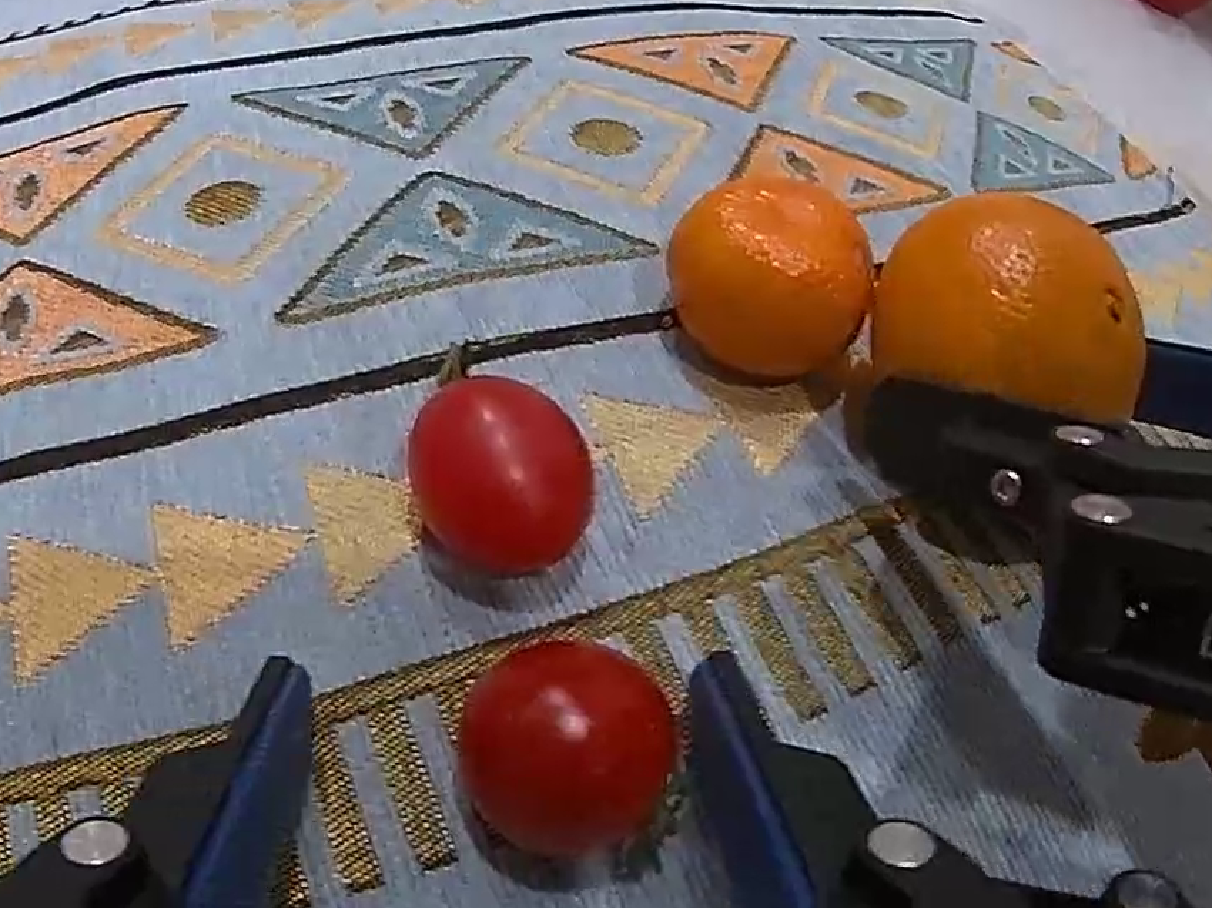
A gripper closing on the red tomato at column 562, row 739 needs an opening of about 27 mm.
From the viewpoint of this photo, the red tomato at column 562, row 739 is 101 mm away.
